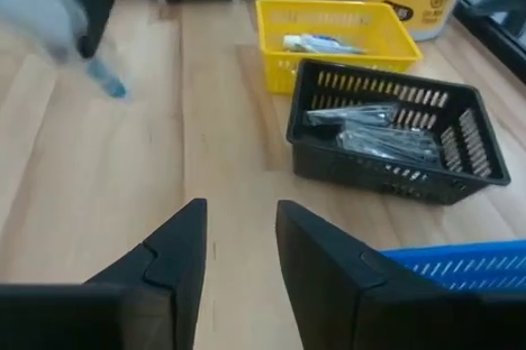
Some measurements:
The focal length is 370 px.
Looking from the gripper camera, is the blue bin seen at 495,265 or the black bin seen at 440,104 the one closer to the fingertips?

The blue bin.

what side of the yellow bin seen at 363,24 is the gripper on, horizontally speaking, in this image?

Left.

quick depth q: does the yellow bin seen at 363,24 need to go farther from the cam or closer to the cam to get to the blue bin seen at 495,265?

Closer.

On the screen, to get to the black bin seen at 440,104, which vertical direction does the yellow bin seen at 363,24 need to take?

Down.

